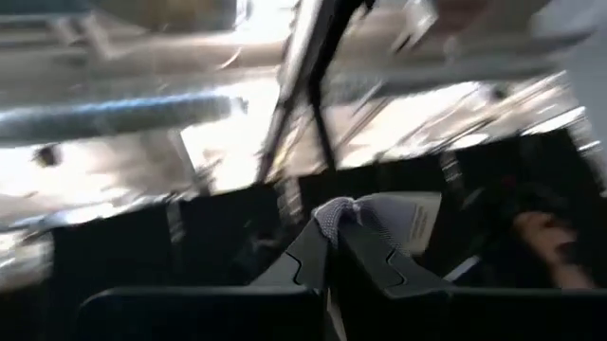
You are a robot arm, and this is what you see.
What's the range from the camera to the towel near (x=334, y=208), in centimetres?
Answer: 10.3 cm
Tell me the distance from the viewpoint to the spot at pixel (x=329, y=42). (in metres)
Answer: 0.674 m
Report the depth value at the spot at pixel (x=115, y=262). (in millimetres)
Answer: 1343 mm
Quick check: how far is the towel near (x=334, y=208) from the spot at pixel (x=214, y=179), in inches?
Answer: 143.0 in
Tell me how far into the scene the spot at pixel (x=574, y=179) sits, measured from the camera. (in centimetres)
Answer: 200.6 cm
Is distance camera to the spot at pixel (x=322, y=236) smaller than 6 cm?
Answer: no
